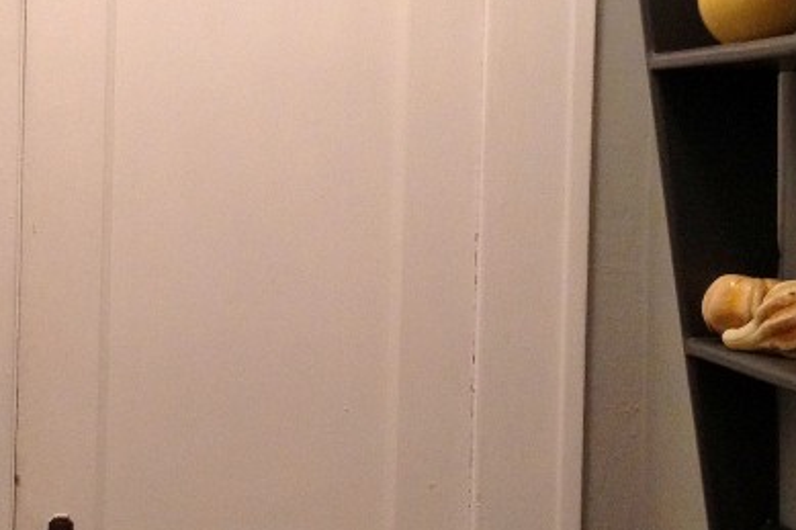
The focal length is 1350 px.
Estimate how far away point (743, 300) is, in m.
1.250
